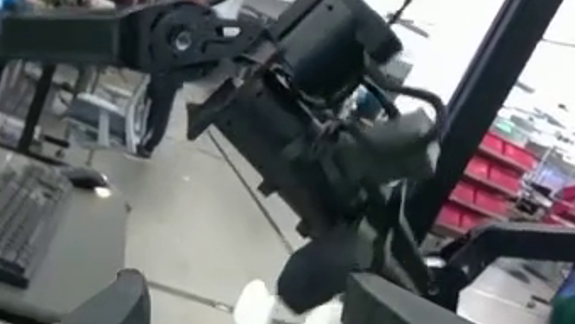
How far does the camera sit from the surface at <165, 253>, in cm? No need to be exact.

The surface at <165, 253> sits about 316 centimeters away.

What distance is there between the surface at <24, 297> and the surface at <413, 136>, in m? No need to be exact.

Close to 0.62 meters.

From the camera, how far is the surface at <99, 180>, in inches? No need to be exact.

Close to 50 inches.

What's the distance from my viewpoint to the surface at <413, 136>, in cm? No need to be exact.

Somewhere near 37 centimeters.

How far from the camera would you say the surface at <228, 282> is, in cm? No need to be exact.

Estimated at 321 centimeters.

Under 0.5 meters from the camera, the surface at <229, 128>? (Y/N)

Y

